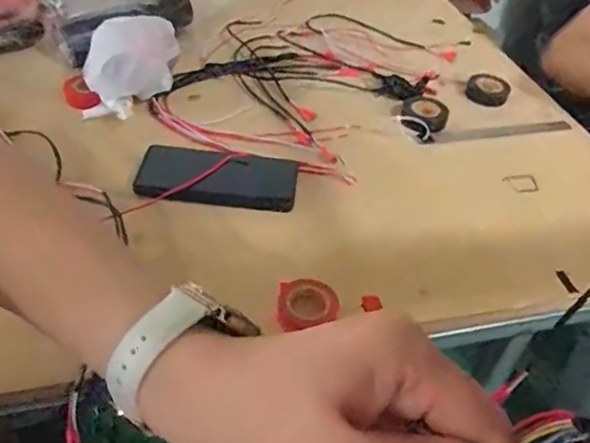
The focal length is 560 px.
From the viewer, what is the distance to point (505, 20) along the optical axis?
82.31 inches

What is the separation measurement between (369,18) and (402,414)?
95.8 cm

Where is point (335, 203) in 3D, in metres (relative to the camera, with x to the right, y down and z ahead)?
(0.044, -0.020, 0.599)

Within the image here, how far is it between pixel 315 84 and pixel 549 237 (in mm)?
365

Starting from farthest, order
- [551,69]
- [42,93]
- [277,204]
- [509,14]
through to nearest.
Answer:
1. [509,14]
2. [551,69]
3. [42,93]
4. [277,204]

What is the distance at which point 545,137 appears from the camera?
2.378 ft

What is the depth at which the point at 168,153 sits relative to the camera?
0.610 meters

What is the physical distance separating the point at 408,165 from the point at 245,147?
0.631ft

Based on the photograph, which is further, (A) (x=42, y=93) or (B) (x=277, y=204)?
(A) (x=42, y=93)

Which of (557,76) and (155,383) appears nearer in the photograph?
(155,383)

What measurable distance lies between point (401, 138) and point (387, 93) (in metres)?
0.114

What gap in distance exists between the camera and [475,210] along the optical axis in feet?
1.975

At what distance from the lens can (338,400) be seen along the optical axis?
0.574 ft

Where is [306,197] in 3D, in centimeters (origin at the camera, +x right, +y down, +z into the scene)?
(1.2, -2.6, 60.1)

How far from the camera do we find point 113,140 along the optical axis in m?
0.650

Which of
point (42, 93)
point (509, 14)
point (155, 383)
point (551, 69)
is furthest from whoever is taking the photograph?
point (509, 14)

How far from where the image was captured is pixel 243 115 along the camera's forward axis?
0.705 m

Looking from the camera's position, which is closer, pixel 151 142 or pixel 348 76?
pixel 151 142

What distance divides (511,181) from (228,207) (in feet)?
1.077

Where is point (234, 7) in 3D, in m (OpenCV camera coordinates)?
(-0.100, -0.353, 0.915)

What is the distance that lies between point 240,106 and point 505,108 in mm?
363

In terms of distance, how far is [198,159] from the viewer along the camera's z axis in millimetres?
608

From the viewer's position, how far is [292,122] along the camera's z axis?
690 millimetres
